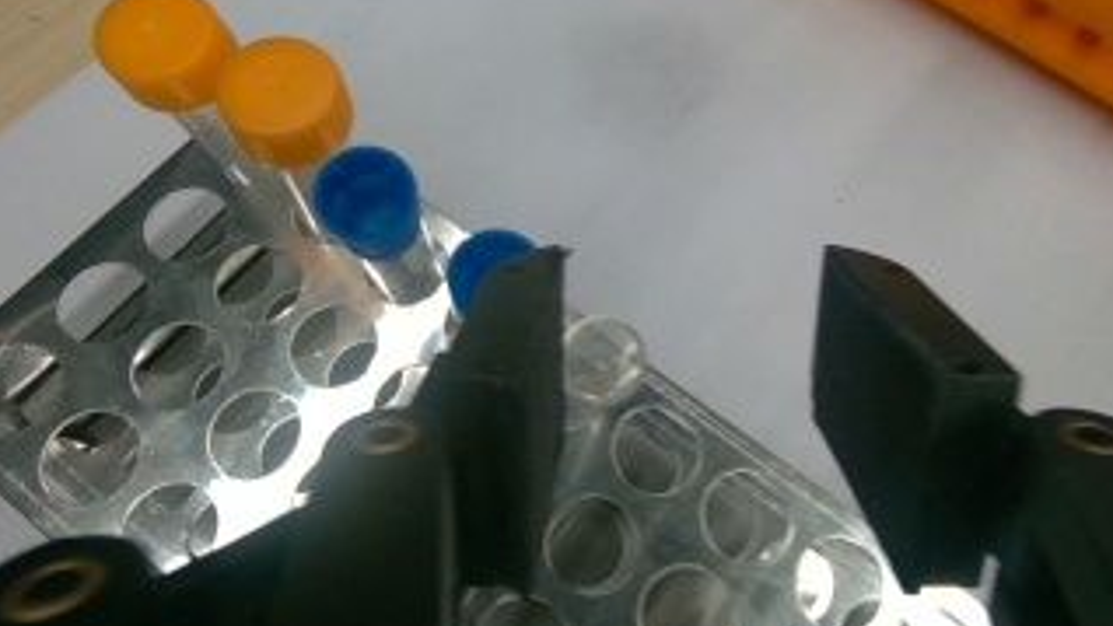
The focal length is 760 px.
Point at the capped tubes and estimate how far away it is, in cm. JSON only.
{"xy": [281, 103], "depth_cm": 12.8}
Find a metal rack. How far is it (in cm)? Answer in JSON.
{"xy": [201, 365], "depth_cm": 16.3}
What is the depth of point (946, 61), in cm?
30.0
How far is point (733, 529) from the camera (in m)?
0.158
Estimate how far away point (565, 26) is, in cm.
29.2
